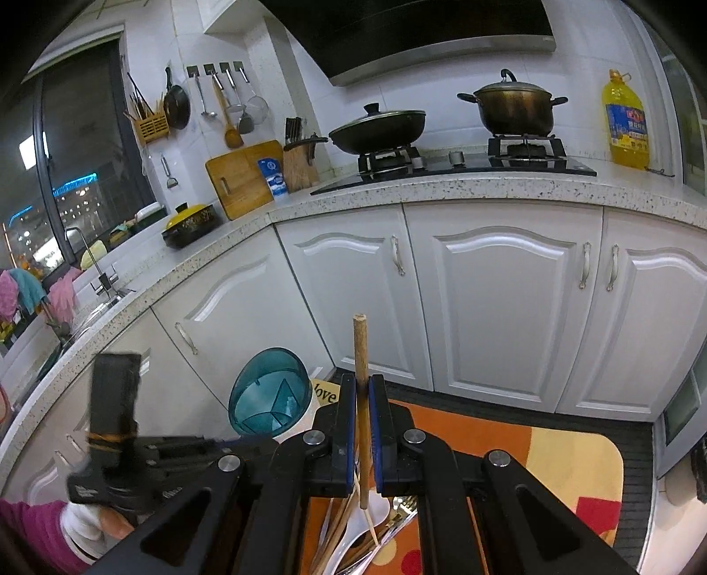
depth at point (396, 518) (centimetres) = 25.2
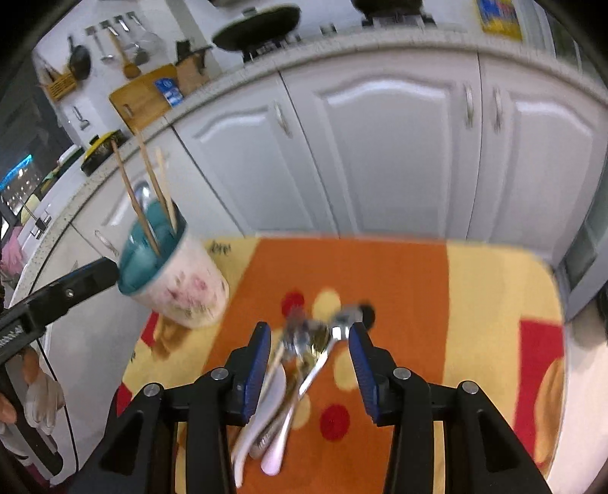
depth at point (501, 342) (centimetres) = 15.8
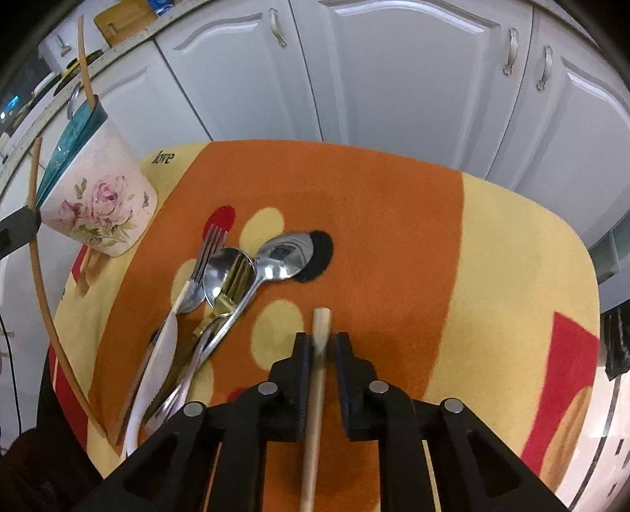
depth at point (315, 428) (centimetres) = 10.6
